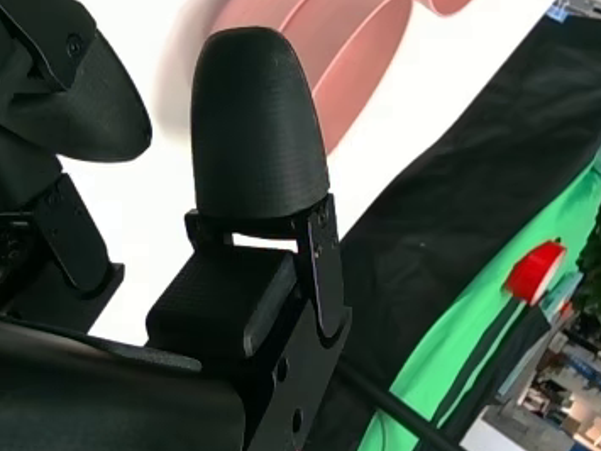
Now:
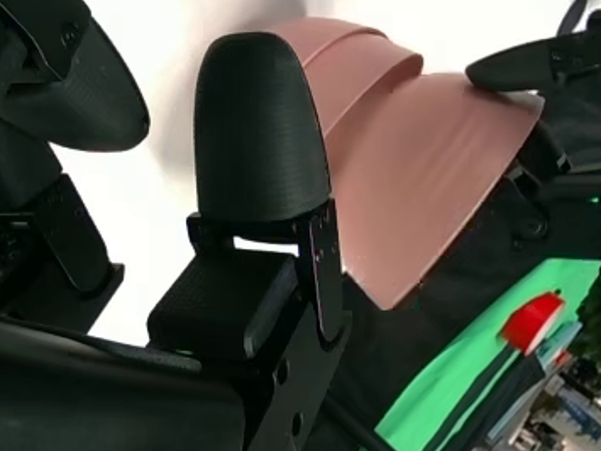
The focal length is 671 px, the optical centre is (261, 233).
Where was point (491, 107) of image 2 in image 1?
moved
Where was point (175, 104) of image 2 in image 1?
[170, 65]
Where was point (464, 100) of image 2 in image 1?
moved
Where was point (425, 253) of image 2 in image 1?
moved
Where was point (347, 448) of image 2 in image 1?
[364, 411]
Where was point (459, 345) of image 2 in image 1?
[466, 299]
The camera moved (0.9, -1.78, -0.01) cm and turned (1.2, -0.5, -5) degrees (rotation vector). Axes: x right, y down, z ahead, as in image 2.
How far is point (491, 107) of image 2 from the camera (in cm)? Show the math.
Same point in image 1: it moved, so can't triangulate
Depth ≈ 27.6 cm
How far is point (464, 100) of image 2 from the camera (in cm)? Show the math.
Same point in image 1: it moved, so can't triangulate
Depth ≈ 28.3 cm
